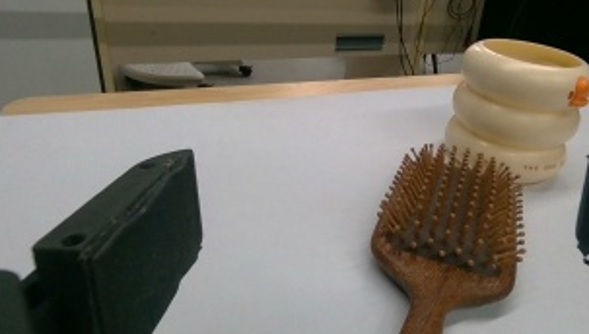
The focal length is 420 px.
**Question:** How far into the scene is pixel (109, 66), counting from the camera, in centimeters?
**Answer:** 133 cm or so.

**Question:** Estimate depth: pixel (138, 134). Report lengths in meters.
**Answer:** Pixel (138, 134) sits about 0.36 m away.

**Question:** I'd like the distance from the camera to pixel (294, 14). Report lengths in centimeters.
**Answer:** Pixel (294, 14) sits about 147 cm away.

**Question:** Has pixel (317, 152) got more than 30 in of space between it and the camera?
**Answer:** no

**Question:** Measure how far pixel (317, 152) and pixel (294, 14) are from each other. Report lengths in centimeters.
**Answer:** Straight line: 124 cm.

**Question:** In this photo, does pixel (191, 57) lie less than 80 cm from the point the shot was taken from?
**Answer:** no

